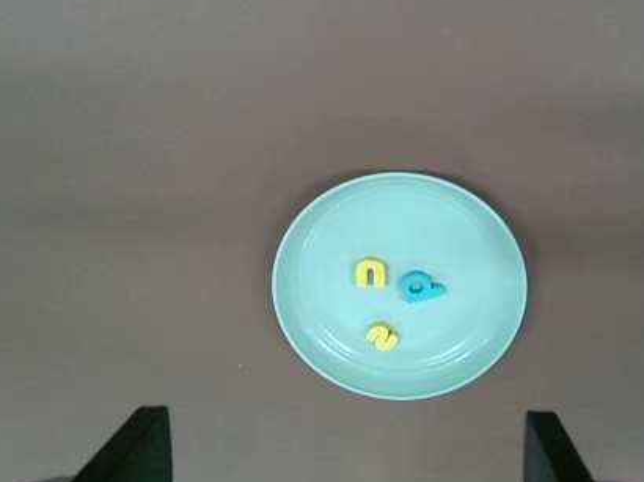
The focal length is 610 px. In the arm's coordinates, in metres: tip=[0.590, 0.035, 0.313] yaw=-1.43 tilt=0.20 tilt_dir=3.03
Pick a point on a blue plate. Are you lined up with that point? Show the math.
Blue plate: at (409, 220)
Spot straight below the gripper: (395, 155)
Error right in the picture ≈ 0.011 m
Error up in the picture ≈ -0.051 m
Picture right, in the arm's axes = (cos(yaw), sin(yaw)) = (cos(-1.43), sin(-1.43)) = (0.140, -0.990)
Picture up, in the arm's axes = (-sin(yaw), cos(yaw)) = (0.990, 0.140)
Move = error right × picture right + error up × picture up = 0.011 × (0.140, -0.990) + (-0.051) × (0.990, 0.140) = (-0.049, -0.018) m
Goal = tip + move = (0.590, 0.035) + (-0.049, -0.018) = (0.541, 0.017) m
Length of the move = √((-0.049)² + (-0.018)²) = 0.052 m
Lined up (within 0.02 m)? 0.052 ≥ 0.02, so no
